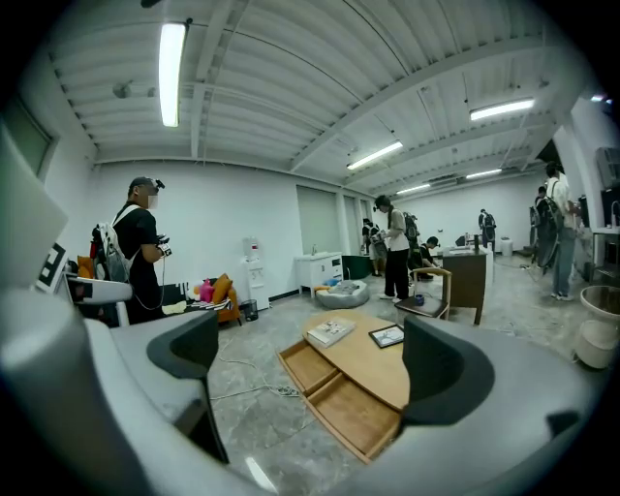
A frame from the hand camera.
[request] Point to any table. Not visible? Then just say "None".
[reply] column 374, row 366
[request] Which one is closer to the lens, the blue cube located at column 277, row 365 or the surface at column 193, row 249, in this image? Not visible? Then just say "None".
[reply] None
